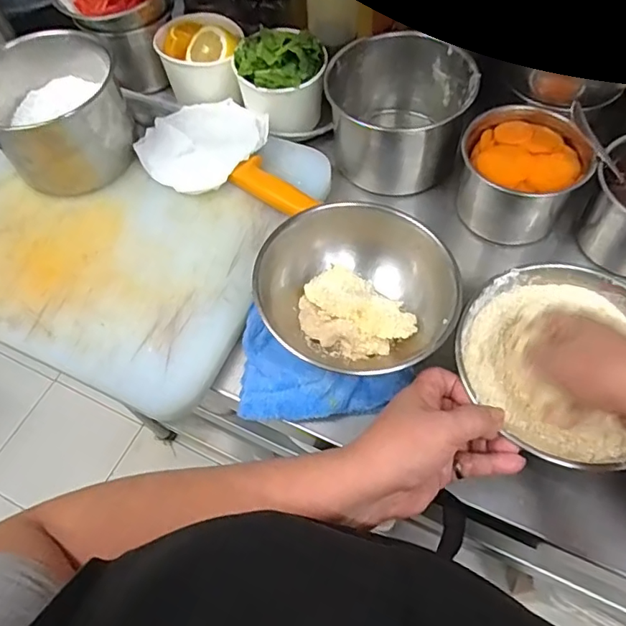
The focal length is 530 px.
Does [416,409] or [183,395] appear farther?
[183,395]

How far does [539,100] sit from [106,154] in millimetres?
451

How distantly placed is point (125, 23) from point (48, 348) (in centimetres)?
41.7

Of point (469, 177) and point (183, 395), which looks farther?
point (469, 177)

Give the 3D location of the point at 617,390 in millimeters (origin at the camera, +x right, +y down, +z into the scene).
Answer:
(185, 47, 320)

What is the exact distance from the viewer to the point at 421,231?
0.460 meters

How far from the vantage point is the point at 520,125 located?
0.525 meters

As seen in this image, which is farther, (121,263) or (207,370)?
(121,263)

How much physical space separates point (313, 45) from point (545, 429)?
0.462 metres

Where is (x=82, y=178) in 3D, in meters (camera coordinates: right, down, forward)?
(-0.246, -0.143, 0.560)

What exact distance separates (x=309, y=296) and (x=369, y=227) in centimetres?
8.4

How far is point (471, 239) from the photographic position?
1.971 feet

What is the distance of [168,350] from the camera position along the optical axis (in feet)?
1.584

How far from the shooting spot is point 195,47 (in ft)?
2.051

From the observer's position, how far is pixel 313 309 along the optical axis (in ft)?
1.588

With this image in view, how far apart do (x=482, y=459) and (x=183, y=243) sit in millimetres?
350

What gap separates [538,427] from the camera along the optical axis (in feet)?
1.345

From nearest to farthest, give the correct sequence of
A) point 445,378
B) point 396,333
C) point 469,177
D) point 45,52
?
1. point 445,378
2. point 396,333
3. point 469,177
4. point 45,52

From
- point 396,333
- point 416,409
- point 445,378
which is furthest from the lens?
point 396,333

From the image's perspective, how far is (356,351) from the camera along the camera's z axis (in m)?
0.471

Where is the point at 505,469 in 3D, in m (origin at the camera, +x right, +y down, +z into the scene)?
(0.135, 0.110, 0.369)

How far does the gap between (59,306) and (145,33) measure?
0.381m

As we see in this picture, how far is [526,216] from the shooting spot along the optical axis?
0.542 metres
